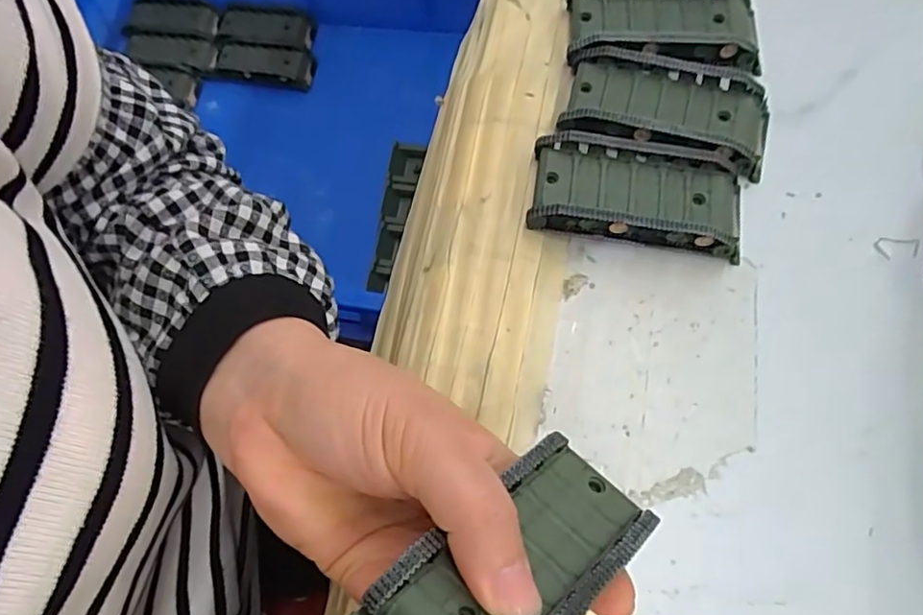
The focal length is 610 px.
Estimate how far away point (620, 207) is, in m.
0.265
